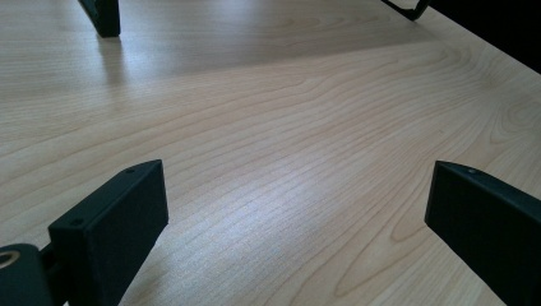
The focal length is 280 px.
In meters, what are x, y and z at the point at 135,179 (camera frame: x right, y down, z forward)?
(-0.036, 0.007, 0.075)

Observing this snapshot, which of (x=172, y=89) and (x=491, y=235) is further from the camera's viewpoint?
(x=172, y=89)

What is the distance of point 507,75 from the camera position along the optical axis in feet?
1.33

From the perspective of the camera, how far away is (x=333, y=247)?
13.9 centimetres

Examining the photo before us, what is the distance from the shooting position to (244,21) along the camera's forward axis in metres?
0.27

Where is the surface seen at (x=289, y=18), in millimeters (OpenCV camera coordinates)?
(22, -147, 303)

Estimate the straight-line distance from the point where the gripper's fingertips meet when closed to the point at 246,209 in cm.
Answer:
4.1

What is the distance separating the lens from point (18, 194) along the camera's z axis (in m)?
0.11

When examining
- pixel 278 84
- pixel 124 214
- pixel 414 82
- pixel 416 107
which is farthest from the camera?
pixel 414 82

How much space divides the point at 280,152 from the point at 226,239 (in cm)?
6.5

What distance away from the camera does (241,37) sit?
24.7 cm

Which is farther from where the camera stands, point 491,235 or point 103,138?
point 103,138

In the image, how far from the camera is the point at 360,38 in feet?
1.08

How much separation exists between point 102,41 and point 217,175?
130 mm

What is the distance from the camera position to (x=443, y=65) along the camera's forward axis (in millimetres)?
354

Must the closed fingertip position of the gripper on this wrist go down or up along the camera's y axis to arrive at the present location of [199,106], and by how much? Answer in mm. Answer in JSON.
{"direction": "up", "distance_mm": 36}

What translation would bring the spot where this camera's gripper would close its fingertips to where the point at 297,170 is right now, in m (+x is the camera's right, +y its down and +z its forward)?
(0.006, 0.004, 0.054)

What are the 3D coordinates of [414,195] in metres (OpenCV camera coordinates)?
(0.096, 0.029, 0.182)

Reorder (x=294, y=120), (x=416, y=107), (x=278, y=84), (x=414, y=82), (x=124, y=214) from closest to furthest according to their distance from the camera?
(x=124, y=214)
(x=294, y=120)
(x=278, y=84)
(x=416, y=107)
(x=414, y=82)

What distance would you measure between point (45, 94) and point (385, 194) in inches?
8.04

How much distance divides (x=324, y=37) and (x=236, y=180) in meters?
0.22

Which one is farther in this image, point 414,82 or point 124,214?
point 414,82

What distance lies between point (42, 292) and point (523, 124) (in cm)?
42.4

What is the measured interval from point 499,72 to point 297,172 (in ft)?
1.40

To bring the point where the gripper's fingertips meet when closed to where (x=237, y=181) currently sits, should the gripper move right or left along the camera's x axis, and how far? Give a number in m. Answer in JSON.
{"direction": "left", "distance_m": 0.027}

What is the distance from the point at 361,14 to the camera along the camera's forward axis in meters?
0.39

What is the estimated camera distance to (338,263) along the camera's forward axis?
135mm
